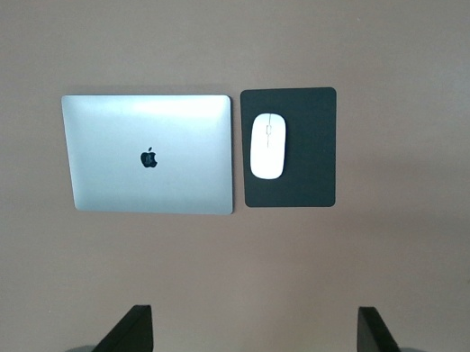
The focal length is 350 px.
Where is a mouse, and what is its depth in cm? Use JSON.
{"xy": [268, 130], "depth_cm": 60.0}
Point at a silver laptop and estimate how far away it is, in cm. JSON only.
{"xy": [146, 153], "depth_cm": 62.7}
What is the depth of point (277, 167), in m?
0.614
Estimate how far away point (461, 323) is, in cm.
67.2
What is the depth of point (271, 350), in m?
0.710
